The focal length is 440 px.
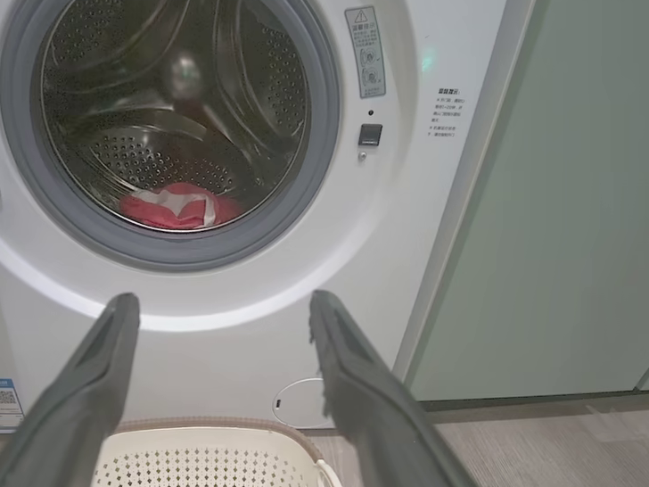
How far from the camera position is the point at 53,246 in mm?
448

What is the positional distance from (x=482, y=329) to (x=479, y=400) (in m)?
0.189

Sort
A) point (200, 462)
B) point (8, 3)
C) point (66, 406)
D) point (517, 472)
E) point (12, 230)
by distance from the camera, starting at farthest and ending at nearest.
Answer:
point (517, 472) > point (200, 462) > point (12, 230) > point (8, 3) > point (66, 406)

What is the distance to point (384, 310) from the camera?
22.81 inches

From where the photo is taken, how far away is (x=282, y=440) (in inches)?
20.80

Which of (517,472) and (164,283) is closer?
(164,283)

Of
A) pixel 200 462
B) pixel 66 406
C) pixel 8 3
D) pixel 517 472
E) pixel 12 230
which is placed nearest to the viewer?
pixel 66 406

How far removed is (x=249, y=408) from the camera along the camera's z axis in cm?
63.1

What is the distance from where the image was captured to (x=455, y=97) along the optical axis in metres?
0.450

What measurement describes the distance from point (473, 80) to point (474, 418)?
0.593 metres

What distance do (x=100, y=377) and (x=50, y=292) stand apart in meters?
0.478

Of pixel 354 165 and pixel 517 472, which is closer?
pixel 354 165

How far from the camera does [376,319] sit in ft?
1.914

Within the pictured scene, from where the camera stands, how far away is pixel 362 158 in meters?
0.480

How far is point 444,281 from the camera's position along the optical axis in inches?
23.25

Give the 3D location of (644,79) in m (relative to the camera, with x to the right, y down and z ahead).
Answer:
(0.319, -0.165, 0.501)

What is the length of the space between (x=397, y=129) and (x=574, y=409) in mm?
695

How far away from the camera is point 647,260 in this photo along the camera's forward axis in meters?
0.649

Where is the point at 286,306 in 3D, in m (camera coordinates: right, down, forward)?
(-0.047, 0.077, 0.542)

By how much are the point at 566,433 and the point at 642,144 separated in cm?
51.9

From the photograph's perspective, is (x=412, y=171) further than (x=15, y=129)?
Yes

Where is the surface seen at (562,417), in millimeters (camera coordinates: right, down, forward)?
(416, 310, 855)

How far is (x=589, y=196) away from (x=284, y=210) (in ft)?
1.158
